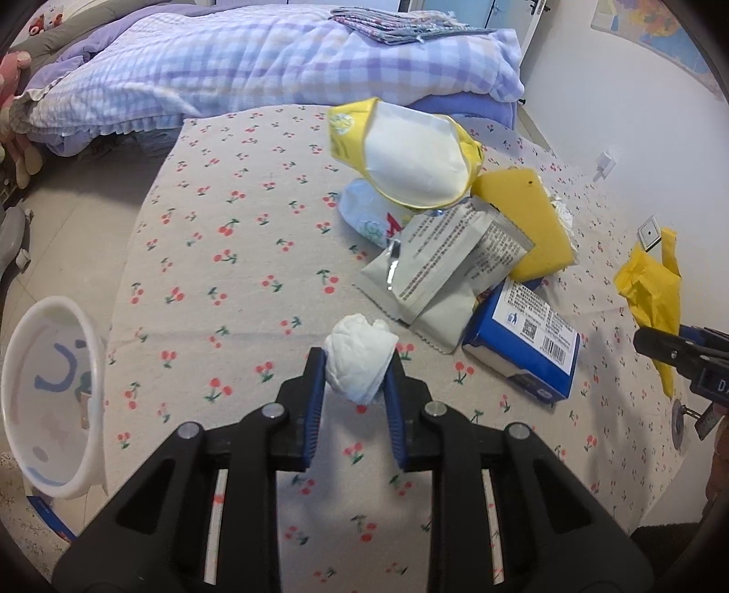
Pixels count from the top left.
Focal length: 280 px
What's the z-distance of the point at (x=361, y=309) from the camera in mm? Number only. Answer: 179
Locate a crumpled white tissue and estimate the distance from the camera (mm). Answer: (x=360, y=360), 111 millimeters
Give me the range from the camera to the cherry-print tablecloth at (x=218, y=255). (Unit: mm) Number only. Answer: 185
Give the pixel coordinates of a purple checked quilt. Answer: (x=255, y=59)
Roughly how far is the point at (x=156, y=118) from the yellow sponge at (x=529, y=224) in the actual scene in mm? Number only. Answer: 651
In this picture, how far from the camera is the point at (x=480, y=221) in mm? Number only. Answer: 155
